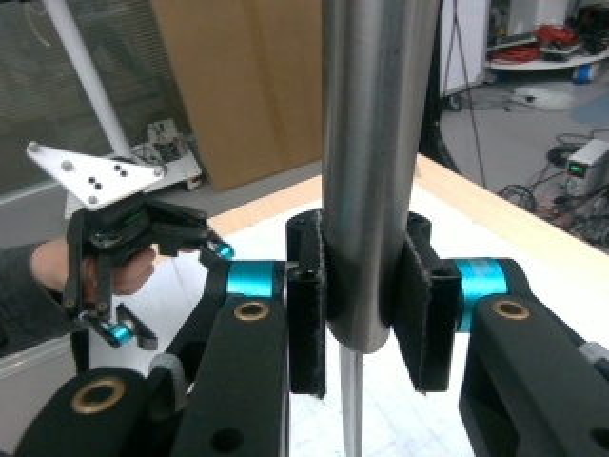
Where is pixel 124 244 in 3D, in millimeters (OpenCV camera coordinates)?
(-153, 14, 355)

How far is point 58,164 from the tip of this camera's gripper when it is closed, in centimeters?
28.4

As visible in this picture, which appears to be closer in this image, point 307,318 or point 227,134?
point 307,318

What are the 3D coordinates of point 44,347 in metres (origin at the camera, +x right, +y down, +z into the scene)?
(-0.892, 0.409, 1.427)

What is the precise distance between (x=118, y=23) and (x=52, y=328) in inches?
92.00

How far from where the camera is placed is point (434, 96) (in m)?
1.440

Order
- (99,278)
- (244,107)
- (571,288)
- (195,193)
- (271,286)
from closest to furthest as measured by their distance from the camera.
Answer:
(271,286) → (99,278) → (571,288) → (244,107) → (195,193)

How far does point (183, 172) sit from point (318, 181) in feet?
5.086

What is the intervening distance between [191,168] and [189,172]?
0.043 metres

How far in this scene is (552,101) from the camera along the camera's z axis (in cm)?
232.7

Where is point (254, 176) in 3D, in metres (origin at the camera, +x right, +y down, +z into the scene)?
(-0.255, -0.266, 2.111)

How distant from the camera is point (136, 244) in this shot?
1.195 ft

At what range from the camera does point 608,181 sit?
1.568 m

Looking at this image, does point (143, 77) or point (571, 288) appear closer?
point (571, 288)

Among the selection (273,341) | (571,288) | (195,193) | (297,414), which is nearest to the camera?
(273,341)

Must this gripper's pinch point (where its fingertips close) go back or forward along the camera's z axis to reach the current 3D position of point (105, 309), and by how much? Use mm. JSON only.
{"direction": "forward", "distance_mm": 201}

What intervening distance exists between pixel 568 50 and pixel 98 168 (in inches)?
117.83

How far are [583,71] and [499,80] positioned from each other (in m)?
0.472

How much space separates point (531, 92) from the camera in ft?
8.109

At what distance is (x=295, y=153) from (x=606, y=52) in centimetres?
209.8

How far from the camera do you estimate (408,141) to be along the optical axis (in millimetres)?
75

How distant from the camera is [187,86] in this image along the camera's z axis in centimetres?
179.6

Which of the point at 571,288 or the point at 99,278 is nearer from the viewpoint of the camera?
the point at 99,278

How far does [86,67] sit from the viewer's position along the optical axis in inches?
74.20

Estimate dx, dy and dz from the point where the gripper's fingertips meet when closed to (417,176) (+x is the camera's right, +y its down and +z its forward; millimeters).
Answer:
(185, -99, 601)

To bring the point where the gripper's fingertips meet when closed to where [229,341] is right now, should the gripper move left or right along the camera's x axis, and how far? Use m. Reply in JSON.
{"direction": "left", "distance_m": 0.022}

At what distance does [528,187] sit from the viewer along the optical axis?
172.8cm
